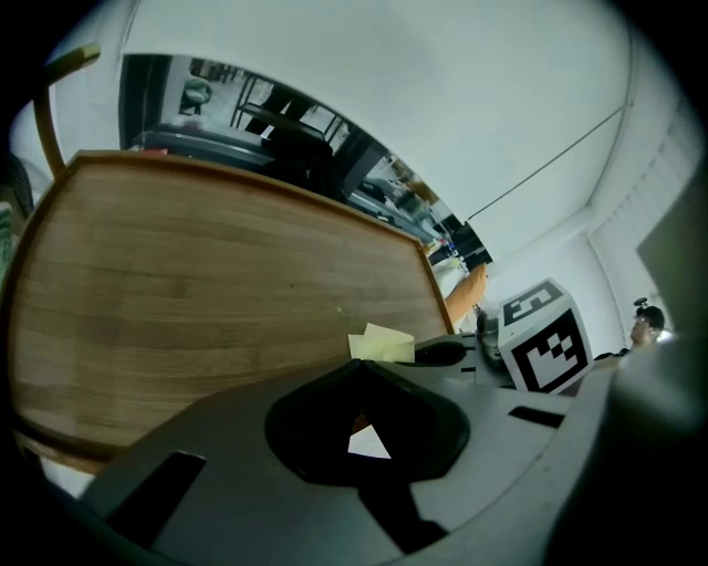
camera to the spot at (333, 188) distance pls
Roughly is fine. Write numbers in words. Fifty-nine centimetres.
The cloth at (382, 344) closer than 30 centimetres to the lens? Yep.
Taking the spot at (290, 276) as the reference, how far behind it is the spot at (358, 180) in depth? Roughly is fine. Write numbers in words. Forty-eight centimetres.
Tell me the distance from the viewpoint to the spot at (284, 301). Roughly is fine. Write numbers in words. Sixteen centimetres.
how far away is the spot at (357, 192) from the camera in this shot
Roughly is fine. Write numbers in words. Ninety centimetres.
